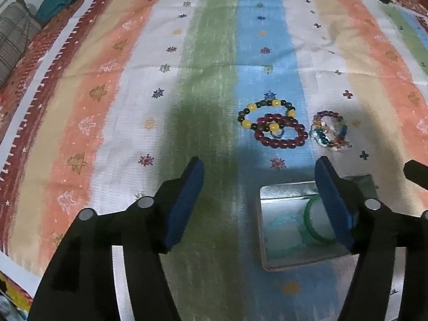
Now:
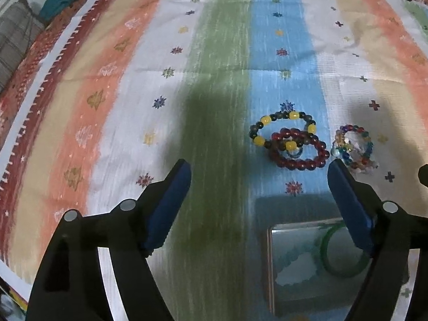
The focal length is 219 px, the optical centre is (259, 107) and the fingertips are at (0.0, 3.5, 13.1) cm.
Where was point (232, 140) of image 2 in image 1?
[222, 125]
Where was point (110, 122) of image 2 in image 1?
[112, 112]
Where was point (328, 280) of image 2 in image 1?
[314, 247]
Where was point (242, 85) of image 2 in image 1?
[230, 79]
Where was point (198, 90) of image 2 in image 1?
[192, 83]
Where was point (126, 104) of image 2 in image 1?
[126, 96]
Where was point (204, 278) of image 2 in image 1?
[200, 246]
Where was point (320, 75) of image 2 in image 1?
[299, 70]
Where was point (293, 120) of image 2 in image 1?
[275, 107]
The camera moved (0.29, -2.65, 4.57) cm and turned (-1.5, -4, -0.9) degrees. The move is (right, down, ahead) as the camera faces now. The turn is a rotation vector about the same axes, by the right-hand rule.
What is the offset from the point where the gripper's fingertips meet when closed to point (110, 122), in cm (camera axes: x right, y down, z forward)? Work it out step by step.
Same point in image 1: (112, 112)
Lens distortion: noticeable, but triangulation still works here
With the camera's turn undone = (112, 112) rotated by (1.5, 4, 0.9) degrees = (133, 104)
Parallax in x = 133 - 110 = 23 px
Pixels from centre = 133 - 259 = -126 px
Depth = (focal length × move right - pixels from centre × move ahead) / parallax = (219 × 0.29 - (-126) × 4.57) / 23 = (63.51 - (-575.82)) / 23 = 639.33 / 23 = 27.8 cm
Right of the camera ≈ -22.8 cm
Down from the camera ≈ 2.3 cm
From the fingertips = (right, down, depth) - fingertips = (-22.8, 2.3, 27.8) - (0.0, 3.5, 13.1) = (-22.8, -1.2, 14.7) cm
Between the fingers? no
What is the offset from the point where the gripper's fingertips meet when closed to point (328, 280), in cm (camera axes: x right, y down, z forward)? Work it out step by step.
Same point in image 1: (314, 247)
Lens distortion: too large to triangulate
Depth ≈ 18.4 cm
Right of the camera ≈ 8.0 cm
Down from the camera ≈ 19.9 cm
From the fingertips = (right, down, depth) - fingertips = (8.0, 19.9, 18.4) - (0.0, 3.5, 13.1) = (8.0, 16.4, 5.3) cm
Between the fingers? no
